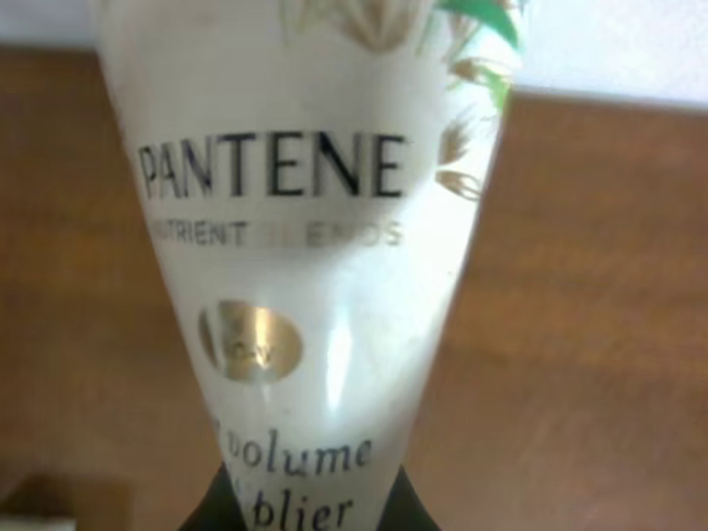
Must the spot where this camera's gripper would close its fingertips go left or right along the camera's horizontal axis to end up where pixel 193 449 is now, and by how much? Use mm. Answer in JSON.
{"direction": "left", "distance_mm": 72}

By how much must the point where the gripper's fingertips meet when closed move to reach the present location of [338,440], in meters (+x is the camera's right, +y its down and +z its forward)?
(0.007, -0.013, -0.034)

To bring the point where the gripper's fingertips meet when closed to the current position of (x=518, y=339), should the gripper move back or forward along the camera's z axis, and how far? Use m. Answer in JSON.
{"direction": "forward", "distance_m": 0.160}

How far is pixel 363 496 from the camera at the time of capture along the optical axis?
61 millimetres

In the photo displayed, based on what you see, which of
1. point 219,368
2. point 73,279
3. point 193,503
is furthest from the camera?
point 73,279

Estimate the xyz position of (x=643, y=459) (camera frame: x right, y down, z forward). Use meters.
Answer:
(0.138, 0.093, 0.242)

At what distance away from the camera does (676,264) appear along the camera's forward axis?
266 mm

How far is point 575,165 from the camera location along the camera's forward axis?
27.9 cm

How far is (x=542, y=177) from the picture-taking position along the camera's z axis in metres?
0.28

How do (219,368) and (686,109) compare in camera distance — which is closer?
(219,368)

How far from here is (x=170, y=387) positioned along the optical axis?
0.24m

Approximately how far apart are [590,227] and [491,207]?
5.3 cm

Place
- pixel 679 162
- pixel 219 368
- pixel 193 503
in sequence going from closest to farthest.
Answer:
pixel 219 368
pixel 193 503
pixel 679 162

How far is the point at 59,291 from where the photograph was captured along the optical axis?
0.833 feet

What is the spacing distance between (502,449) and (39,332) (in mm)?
251

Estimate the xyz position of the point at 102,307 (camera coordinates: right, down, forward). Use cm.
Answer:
(-13.9, 2.3, 25.2)

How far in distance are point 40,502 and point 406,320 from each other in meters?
0.26

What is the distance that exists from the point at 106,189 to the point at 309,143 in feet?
0.85

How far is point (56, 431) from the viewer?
0.24m

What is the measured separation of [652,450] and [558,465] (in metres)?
0.05

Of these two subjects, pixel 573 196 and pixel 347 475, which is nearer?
pixel 347 475

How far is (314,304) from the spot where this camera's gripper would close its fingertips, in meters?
0.05

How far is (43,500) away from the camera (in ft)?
0.75

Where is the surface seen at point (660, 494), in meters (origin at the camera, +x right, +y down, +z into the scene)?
(0.143, 0.108, 0.238)

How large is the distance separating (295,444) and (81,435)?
0.759 feet

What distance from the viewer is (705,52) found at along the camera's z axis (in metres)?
0.25
